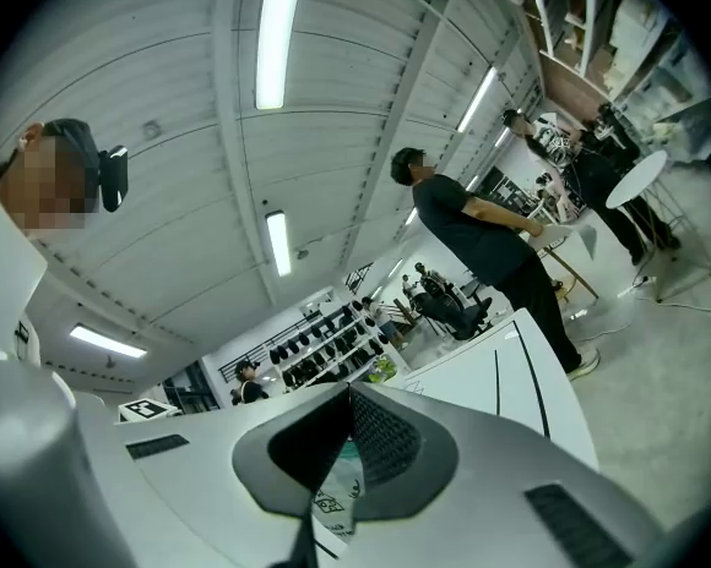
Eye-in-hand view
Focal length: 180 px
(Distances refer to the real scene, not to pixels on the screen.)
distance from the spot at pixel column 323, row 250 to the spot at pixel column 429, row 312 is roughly 2.42 meters
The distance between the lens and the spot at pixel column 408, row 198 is 3.99 meters.
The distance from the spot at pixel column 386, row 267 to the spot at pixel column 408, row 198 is 2.09 meters.
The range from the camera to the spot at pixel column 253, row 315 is 3.59 meters.
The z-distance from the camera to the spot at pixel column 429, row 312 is 2.07 meters.
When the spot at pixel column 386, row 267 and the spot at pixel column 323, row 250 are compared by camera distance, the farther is the spot at pixel column 386, row 267.
